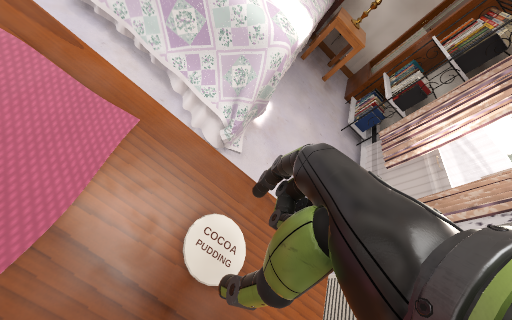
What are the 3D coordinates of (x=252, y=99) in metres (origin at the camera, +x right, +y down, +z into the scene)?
(-0.018, -0.303, 1.103)

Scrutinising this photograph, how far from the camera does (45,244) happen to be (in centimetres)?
16.4

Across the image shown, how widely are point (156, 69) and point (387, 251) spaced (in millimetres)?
1443

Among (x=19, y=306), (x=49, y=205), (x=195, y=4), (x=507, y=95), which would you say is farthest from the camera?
(x=507, y=95)

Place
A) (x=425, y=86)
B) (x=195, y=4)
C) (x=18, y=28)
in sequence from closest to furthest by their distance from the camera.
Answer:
(x=18, y=28)
(x=195, y=4)
(x=425, y=86)

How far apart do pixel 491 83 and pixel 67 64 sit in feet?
7.19

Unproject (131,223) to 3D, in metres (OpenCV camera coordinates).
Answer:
(-0.114, 0.058, 0.201)

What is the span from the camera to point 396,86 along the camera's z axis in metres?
2.07

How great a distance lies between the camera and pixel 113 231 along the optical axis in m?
0.19

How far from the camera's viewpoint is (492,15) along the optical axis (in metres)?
1.66

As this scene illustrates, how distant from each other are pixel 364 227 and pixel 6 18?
359 mm

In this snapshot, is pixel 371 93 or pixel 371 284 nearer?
pixel 371 284

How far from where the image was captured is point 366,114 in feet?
6.79

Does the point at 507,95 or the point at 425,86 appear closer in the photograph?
the point at 507,95

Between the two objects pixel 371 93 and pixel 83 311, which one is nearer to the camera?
pixel 83 311

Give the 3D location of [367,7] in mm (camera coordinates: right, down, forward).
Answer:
(1328, -1817, 2627)

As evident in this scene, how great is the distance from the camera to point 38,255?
16.0 cm

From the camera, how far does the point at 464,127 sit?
136.4 centimetres

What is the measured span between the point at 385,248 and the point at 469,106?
1987 mm

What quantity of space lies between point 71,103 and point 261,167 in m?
1.19

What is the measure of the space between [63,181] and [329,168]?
21.4 centimetres

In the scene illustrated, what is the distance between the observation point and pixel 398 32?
2.67m

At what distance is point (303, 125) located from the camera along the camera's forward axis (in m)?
1.90
